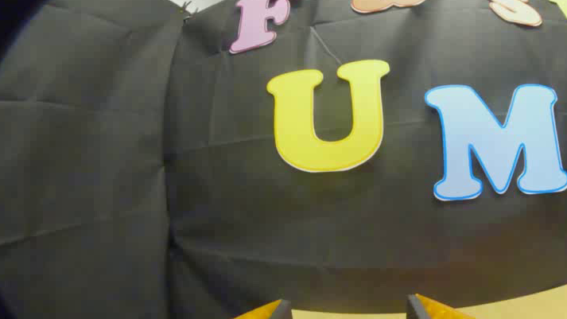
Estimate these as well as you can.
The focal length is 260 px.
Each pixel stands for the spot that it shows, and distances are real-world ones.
### Pixel <321, 250> and pixel <315, 47>: distance? Answer in a sentence.
It's about 0.486m.

### Checking: how far is pixel <174, 110> from my camera right now? Tell me briefly.
Close to 0.629m.

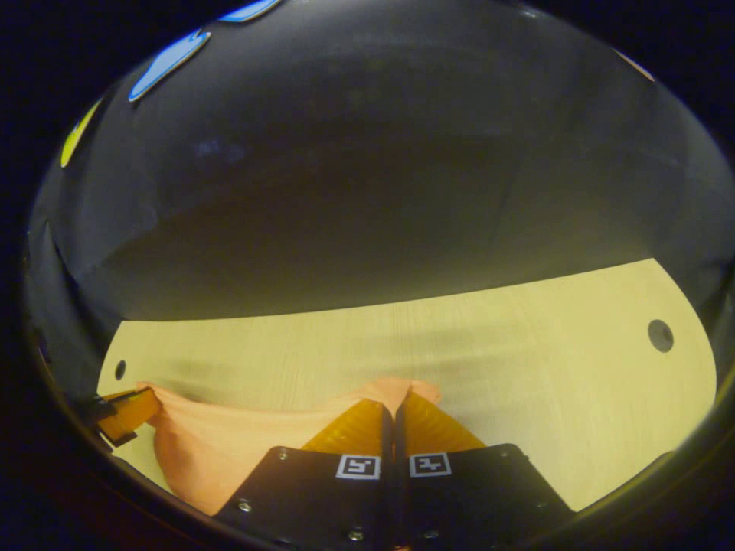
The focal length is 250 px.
### Pixel <207, 307> and pixel <500, 367>: distance? Answer in a sentence.
It's about 0.392m.

### Checking: how far is pixel <320, 111> from my camera right now? Tell me briefly.
Close to 0.128m.

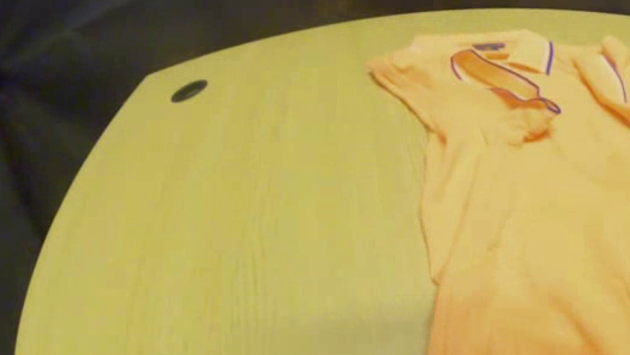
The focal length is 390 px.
### Pixel <400, 296> and pixel <613, 42>: distance? Answer in a sentence.
It's about 0.415m.

### Checking: how far is pixel <613, 42> from my camera right now? Tell me briefly.
Close to 0.327m.

